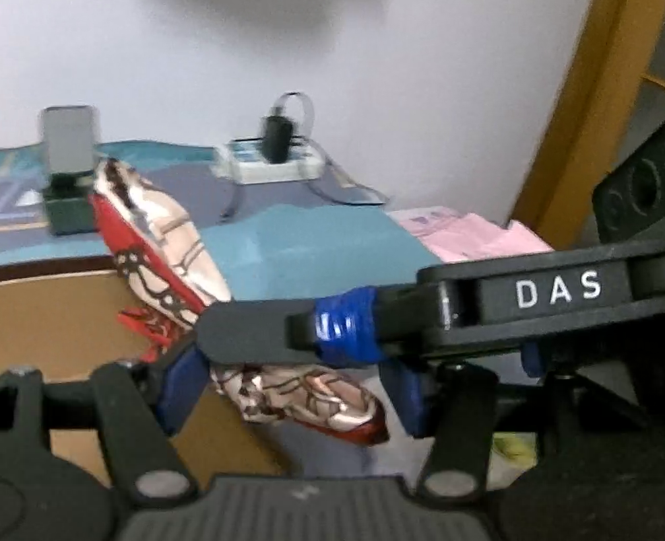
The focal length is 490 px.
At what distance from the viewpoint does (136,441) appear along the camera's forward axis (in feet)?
0.233

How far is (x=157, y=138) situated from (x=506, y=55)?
2.925ft

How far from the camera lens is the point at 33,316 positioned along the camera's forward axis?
0.301 m

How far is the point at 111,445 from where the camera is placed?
69 millimetres

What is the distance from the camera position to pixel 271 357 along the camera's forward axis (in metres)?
0.134

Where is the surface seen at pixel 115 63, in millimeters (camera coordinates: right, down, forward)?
(-293, -274, 573)

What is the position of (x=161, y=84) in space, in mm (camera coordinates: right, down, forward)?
(-245, -264, 637)

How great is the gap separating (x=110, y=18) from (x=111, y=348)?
0.437m

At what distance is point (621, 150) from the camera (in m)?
1.389

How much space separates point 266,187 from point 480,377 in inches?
25.48

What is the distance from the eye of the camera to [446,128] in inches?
44.05

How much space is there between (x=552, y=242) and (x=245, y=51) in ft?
4.405

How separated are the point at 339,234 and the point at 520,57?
33.78 inches

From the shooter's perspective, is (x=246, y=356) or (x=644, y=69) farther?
(x=644, y=69)

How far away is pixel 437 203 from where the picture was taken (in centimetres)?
127.9

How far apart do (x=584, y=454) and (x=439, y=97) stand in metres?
1.073

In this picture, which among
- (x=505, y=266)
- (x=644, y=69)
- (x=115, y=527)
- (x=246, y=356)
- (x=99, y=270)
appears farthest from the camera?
(x=644, y=69)

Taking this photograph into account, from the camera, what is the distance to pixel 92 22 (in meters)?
0.516

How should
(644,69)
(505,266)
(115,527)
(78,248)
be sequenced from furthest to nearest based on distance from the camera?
(644,69), (78,248), (505,266), (115,527)

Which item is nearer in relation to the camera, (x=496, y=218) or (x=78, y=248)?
(x=78, y=248)

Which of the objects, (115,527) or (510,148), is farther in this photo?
(510,148)

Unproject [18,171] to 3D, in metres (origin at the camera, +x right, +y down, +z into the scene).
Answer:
(-0.427, -0.126, 0.560)

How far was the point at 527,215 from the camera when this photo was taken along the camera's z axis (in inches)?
64.43
